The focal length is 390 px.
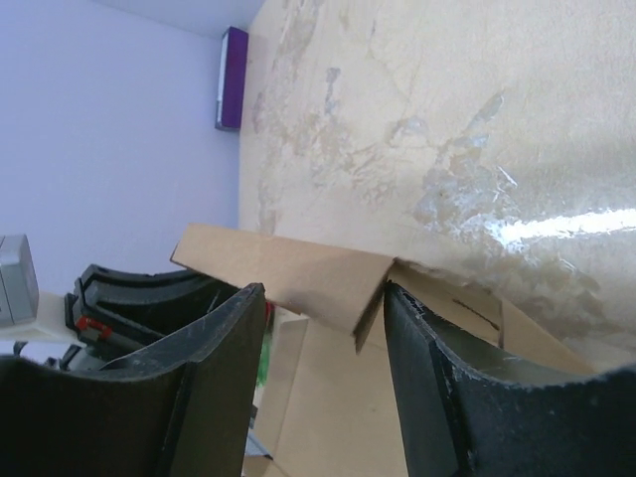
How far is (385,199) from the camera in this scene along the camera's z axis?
37.3cm

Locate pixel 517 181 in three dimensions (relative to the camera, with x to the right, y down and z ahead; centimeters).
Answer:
(12.6, -4.2, 25.5)

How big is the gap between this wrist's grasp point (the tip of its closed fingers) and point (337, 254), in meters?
0.016

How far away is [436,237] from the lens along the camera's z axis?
0.315m

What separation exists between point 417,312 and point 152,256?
699mm

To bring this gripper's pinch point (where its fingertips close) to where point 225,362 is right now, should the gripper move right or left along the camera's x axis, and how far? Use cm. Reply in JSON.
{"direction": "left", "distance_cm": 2.3}

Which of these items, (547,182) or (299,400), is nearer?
(547,182)

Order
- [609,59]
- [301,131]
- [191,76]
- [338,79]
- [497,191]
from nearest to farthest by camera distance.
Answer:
1. [609,59]
2. [497,191]
3. [338,79]
4. [301,131]
5. [191,76]

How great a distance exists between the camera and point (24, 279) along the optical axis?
0.206m

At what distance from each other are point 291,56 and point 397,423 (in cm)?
51.4

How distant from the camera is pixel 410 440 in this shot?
103 millimetres

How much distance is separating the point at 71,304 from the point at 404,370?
0.232 metres

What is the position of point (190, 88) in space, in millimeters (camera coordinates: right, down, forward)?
(-269, -308, 769)

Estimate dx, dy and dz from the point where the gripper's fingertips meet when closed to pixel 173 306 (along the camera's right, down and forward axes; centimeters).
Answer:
(-10.4, 2.5, 12.0)

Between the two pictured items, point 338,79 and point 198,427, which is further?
point 338,79

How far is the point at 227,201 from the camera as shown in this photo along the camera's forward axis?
0.794 metres

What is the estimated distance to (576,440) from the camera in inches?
1.60

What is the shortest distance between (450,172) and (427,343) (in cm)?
24.2

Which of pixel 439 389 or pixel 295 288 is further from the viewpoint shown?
pixel 295 288

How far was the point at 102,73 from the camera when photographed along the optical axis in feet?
2.269

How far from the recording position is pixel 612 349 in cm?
20.4

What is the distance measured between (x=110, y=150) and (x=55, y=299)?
535 mm

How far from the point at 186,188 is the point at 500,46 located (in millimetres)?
624

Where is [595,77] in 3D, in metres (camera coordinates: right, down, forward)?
(0.151, -0.094, 0.216)

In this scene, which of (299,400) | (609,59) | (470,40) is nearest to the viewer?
(609,59)

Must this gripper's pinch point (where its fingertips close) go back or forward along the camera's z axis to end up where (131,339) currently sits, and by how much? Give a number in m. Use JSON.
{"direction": "forward", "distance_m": 0.098}

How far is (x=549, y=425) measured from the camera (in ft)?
0.149
